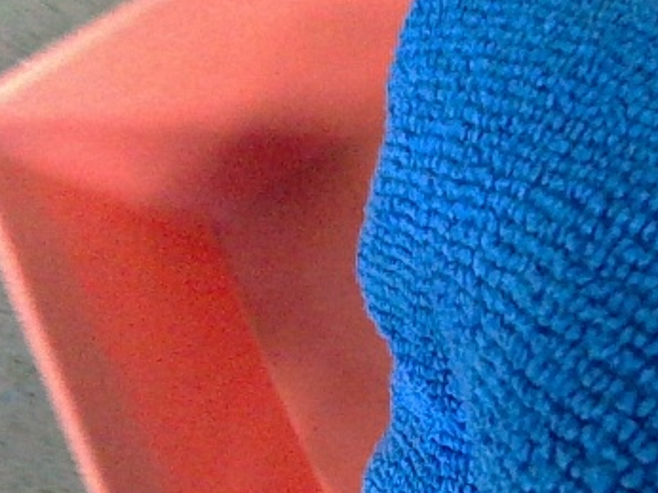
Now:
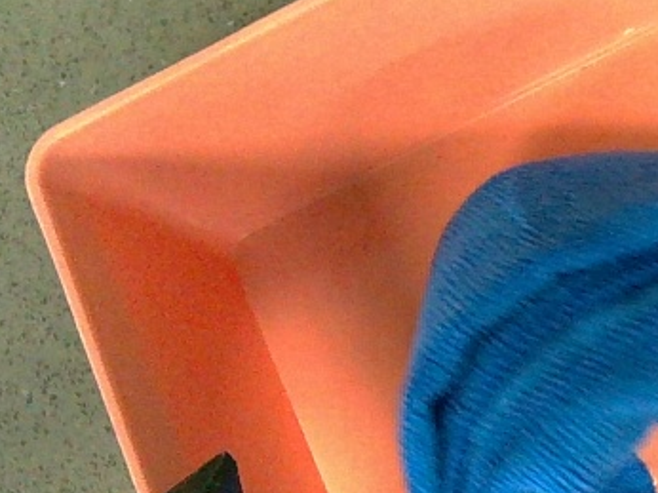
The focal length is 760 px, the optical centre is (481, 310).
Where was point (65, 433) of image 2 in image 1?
[43, 431]
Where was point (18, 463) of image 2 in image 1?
out of view
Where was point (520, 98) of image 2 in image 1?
hidden
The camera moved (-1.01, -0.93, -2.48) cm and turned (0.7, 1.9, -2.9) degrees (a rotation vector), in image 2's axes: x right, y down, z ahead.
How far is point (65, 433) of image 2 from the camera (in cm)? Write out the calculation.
Match in image 1: (43, 431)
Lens distortion: small
Without the rotation = (43, 431) rotated by (-0.7, -1.9, 2.9) degrees = (2, 420)
Shift in x = 2 - 65 = -63 px
Pixels from centre = 2 - 481 = -479 px
Depth = (focal length * move right - pixels from centre * move ahead) / shift = (760 * (-1.01) - (-479) * (-2.48)) / (-63) = (-767.6 - 1187.92) / (-63) = -1955.52 / (-63) = 31.0 cm
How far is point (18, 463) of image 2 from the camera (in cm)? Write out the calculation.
Match in image 1: out of view, so can't triangulate
Depth by eye ~ 30.7 cm
